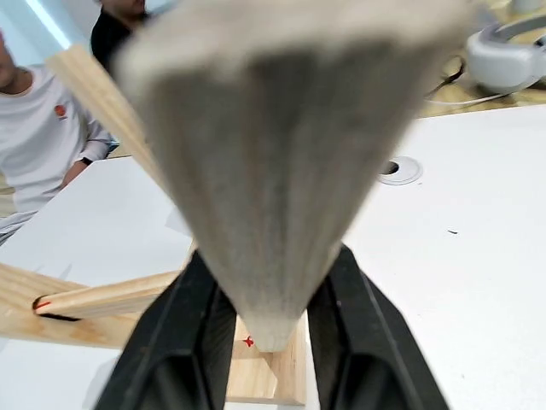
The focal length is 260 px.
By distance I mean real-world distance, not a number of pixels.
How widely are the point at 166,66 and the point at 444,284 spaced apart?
247mm

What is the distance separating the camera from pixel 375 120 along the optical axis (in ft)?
0.136

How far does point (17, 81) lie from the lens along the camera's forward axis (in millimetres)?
811

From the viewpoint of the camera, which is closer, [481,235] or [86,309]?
[86,309]

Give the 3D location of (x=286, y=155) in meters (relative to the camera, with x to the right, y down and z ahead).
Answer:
(0.002, -0.011, 0.045)

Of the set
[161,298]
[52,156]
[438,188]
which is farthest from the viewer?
[52,156]

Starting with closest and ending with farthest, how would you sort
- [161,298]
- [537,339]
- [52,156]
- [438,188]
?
1. [161,298]
2. [537,339]
3. [438,188]
4. [52,156]

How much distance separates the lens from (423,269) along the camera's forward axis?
22.6 cm

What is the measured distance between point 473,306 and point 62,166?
1167mm

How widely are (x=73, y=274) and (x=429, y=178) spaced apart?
480mm

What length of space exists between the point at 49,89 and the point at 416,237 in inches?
46.88

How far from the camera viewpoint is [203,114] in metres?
0.040

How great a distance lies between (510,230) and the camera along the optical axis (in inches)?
8.92

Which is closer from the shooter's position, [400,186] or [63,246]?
[400,186]

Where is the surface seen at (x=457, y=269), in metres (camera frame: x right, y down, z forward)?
(0.155, 0.041, 0.218)

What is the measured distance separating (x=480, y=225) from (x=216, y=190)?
0.903 feet

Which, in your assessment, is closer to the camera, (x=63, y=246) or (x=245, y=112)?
(x=245, y=112)

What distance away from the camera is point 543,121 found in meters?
0.296

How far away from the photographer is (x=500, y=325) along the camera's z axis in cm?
18.5

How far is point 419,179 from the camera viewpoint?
0.961 feet

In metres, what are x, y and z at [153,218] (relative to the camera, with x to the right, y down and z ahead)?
(-0.185, -0.004, 0.400)

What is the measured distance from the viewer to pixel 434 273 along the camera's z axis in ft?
0.727

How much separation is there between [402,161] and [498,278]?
6.55 inches
